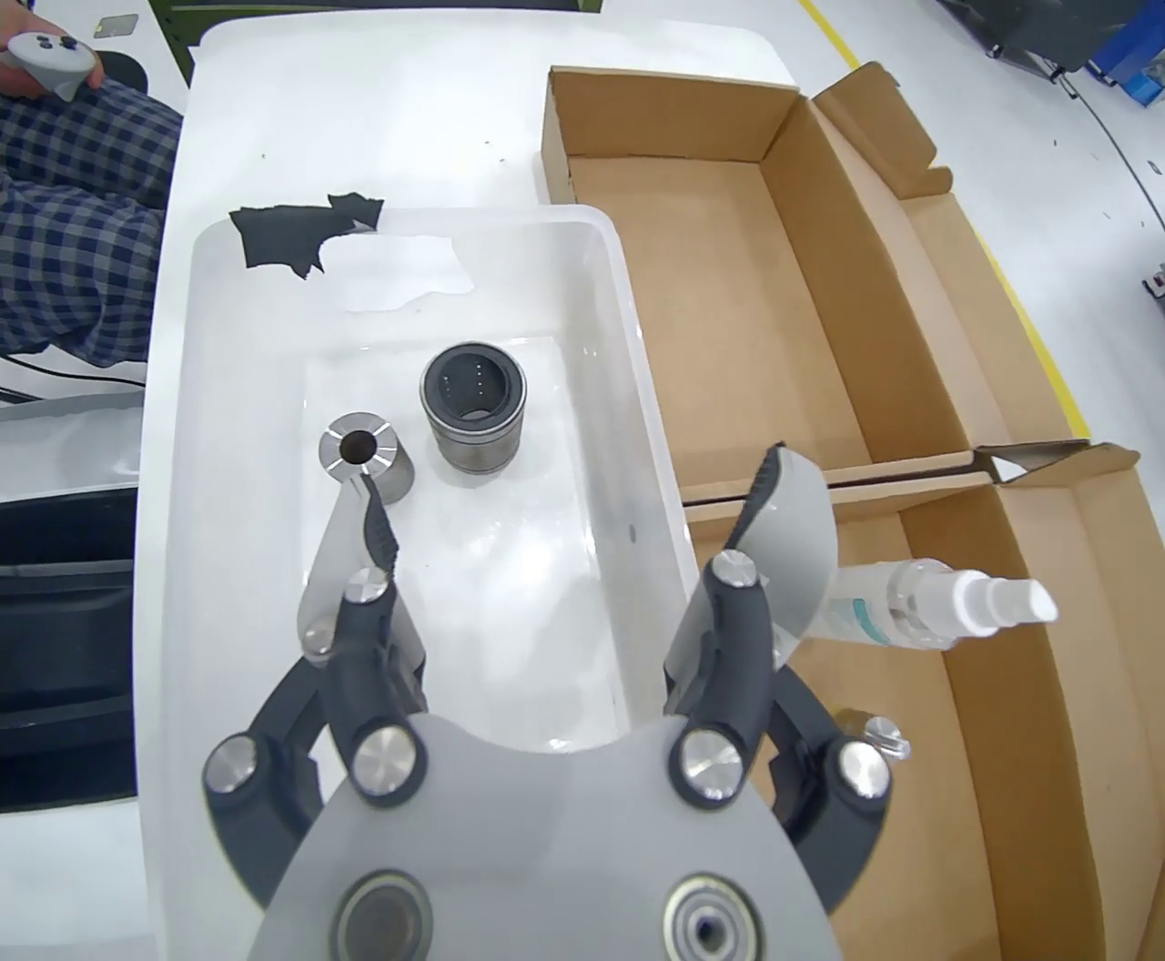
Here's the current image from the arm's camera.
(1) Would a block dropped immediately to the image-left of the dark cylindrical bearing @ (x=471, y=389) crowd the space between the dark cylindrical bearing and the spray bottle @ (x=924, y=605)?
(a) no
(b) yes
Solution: a
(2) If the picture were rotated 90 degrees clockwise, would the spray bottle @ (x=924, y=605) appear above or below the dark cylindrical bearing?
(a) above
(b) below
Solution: b
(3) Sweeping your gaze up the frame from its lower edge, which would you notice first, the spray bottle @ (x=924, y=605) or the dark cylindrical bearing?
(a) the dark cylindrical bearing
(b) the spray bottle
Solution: b
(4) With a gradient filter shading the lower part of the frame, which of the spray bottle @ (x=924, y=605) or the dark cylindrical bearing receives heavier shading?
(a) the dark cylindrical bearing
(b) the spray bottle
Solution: b
